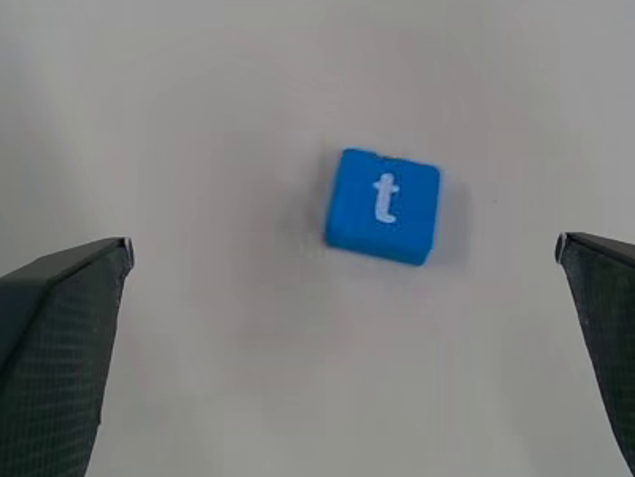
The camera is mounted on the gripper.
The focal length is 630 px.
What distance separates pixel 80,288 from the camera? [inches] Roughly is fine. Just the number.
3
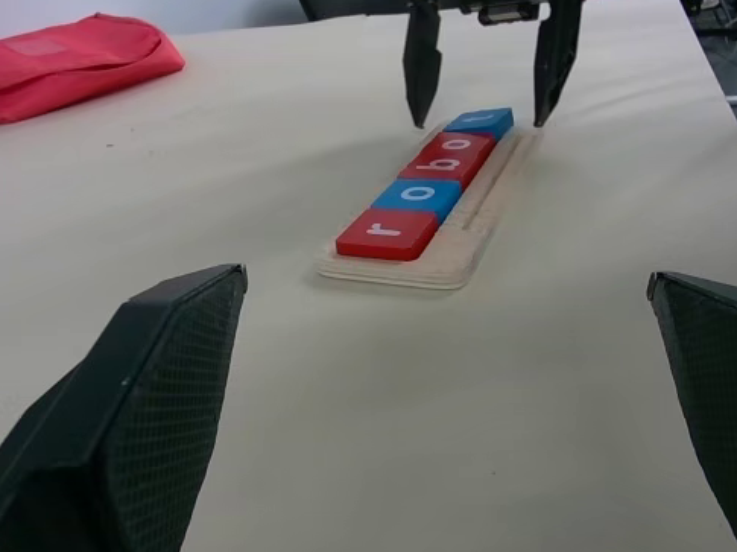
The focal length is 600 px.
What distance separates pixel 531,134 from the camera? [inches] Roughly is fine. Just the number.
12
